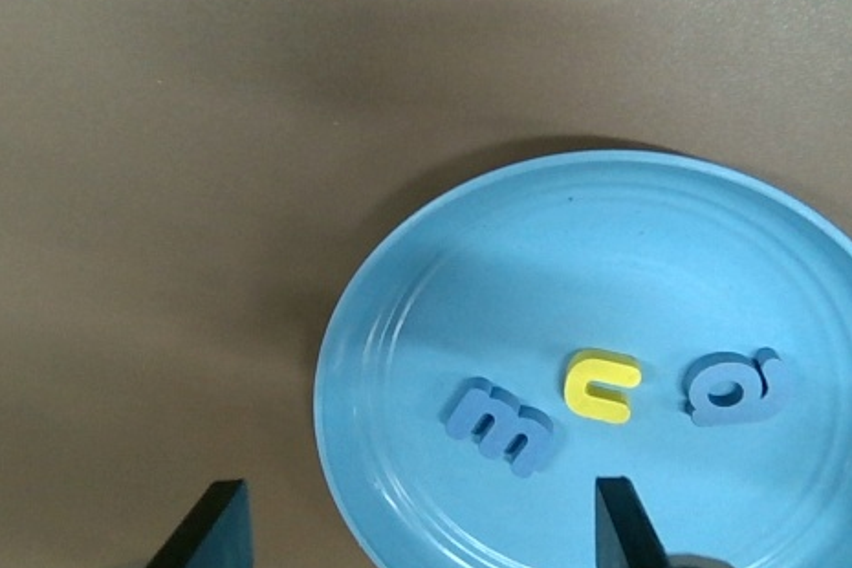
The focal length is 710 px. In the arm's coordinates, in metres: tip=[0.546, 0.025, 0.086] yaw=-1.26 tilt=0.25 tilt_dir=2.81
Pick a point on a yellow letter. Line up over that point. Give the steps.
Yellow letter: pixel (600, 383)
Where the gripper would land: (474, 333)
Offset right in the image ≈ 0.044 m
Offset up in the image ≈ -0.016 m
Image right, in the arm's axes = (cos(yaw), sin(yaw)) = (cos(-1.26), sin(-1.26)) = (0.306, -0.952)
Image up, in the arm's axes = (-sin(yaw), cos(yaw)) = (0.952, 0.306)
Move = offset right * image right + offset up * image up = 0.044 * (0.306, -0.952) + (-0.016) * (0.952, 0.306) = (-0.002, -0.047) m
Target = tip + move = (0.546, 0.025) + (-0.002, -0.047) = (0.544, -0.022) m
Distance to move = sqrt((-0.002)^2 + (-0.047)^2) = 0.047 m
Already lined up (within 0.02 m)? 0.047 >= 0.02, so no
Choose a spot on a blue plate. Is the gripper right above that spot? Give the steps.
Blue plate: pixel (429, 327)
Where the gripper would land: (474, 333)
Offset right in the image ≈ -0.015 m
Offset up in the image ≈ 0.003 m
Image right, in the arm's axes = (cos(yaw), sin(yaw)) = (cos(-1.26), sin(-1.26)) = (0.306, -0.952)
Image up, in the arm's axes = (-sin(yaw), cos(yaw)) = (0.952, 0.306)
Move = offset right * image right + offset up * image up = -0.015 * (0.306, -0.952) + 0.003 * (0.952, 0.306) = (-0.002, 0.015) m
Target = tip + move = (0.546, 0.025) + (-0.002, 0.015) = (0.544, 0.040) m
Distance to move = sqrt((-0.002)^2 + 0.015^2) = 0.015 m
Lined up (within 0.02 m)? 0.015 < 0.02, so yes
